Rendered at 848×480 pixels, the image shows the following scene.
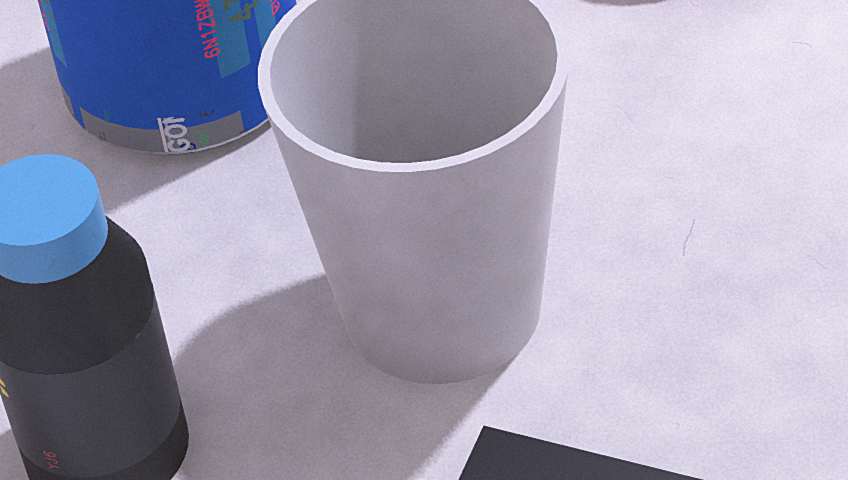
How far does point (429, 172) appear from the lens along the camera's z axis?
1.818ft

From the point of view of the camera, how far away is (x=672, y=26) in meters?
0.72

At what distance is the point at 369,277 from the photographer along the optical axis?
0.59m

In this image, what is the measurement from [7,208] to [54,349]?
3.6 cm

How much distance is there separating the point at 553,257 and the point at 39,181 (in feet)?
0.53

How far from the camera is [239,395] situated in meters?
0.63

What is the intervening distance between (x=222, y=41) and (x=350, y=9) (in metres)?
0.07

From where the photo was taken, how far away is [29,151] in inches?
27.68

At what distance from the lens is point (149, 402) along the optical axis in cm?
58.9

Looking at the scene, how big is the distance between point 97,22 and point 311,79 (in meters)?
0.08

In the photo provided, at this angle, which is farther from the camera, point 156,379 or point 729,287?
point 729,287

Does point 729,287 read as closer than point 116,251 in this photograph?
No

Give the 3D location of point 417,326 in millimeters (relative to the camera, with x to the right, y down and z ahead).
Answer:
(-2, 22, 606)

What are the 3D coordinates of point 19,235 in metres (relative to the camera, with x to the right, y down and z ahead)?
(-0.094, -0.001, 0.547)

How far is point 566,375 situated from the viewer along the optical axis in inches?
24.63

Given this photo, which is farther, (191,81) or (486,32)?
(191,81)

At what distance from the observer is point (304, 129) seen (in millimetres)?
608
